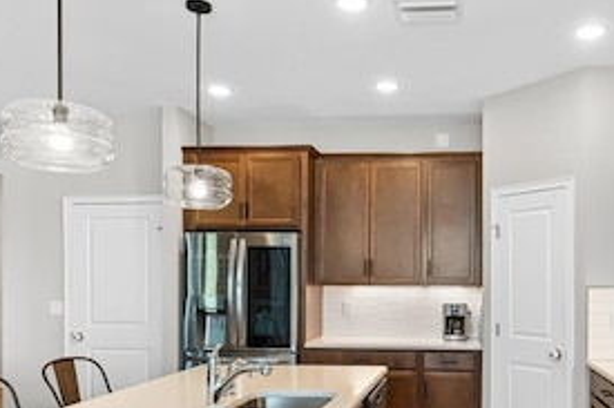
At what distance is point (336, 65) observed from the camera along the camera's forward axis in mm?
4205

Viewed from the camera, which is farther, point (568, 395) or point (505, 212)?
point (505, 212)

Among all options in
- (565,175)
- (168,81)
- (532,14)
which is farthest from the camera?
(168,81)

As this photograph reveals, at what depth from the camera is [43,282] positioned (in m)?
5.82

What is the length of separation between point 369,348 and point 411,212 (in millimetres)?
1175

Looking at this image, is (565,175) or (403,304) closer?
(565,175)

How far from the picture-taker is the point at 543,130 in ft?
13.8

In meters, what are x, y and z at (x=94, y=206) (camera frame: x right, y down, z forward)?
(-1.71, 0.06, 5.66)

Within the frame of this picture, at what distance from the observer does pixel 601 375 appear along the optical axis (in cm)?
324

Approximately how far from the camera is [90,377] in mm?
5449

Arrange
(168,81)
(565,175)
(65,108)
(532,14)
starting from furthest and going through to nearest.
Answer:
1. (168,81)
2. (565,175)
3. (532,14)
4. (65,108)

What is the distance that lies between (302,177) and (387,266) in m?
0.99

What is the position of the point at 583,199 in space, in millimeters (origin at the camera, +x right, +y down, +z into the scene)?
(1801, -33, 3824)

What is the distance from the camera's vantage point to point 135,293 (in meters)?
5.49

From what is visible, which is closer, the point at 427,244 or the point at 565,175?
the point at 565,175

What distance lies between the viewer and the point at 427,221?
5.06 meters

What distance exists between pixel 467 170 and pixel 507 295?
46.4 inches

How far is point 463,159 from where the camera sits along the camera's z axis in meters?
5.03

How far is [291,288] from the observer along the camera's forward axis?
4.91 metres

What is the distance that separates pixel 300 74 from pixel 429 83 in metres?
0.90

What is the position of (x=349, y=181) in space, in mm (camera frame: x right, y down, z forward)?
(391, -169, 5259)

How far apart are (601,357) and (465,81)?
210 cm

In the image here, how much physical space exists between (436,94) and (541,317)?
184cm
